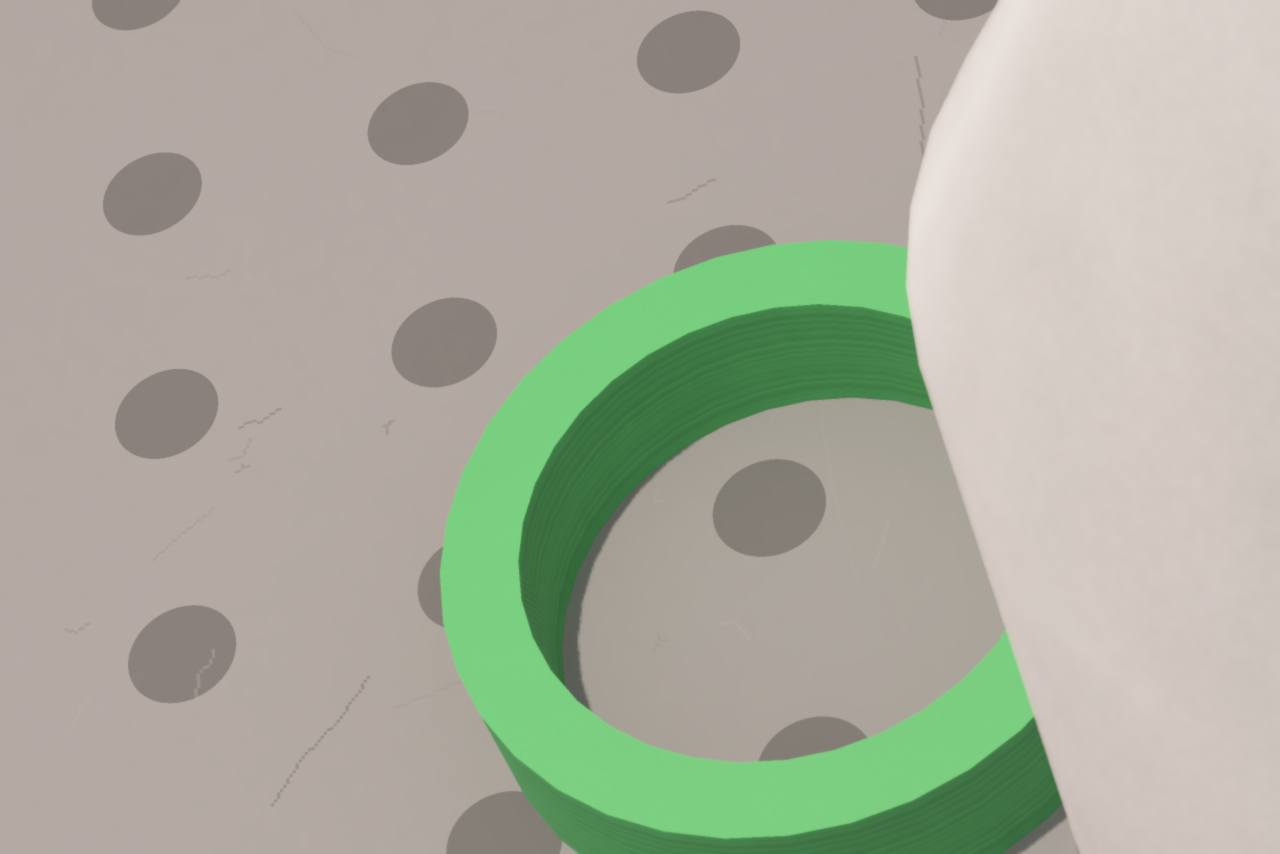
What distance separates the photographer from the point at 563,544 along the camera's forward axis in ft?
1.89

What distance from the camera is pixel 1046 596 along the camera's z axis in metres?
0.29

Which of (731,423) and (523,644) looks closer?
(523,644)

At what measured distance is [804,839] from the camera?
52.2 centimetres

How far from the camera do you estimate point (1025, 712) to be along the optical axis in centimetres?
52.3

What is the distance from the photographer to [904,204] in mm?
607

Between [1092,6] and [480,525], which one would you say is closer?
[1092,6]

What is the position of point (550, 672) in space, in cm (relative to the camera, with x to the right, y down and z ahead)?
(-1.2, 3.4, 54.5)

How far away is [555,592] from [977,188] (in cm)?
29.2

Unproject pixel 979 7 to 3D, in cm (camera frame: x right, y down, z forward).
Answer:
(5.4, -6.7, 62.6)

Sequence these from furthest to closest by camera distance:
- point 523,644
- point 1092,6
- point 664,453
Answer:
point 664,453
point 523,644
point 1092,6

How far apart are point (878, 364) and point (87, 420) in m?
0.13

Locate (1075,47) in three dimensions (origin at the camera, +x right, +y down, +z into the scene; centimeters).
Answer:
(3.0, -2.6, 27.1)

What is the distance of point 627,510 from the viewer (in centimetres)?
58.7

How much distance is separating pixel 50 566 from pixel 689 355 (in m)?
0.11

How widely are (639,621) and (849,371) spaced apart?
0.05 metres

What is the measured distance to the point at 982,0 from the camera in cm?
62.7

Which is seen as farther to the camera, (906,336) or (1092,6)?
(906,336)

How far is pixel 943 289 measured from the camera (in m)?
0.29

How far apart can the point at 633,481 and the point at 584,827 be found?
67 mm

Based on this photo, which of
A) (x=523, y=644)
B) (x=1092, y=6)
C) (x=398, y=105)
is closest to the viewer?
(x=1092, y=6)

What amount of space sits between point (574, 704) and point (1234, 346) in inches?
11.15

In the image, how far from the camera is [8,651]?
1.972 feet
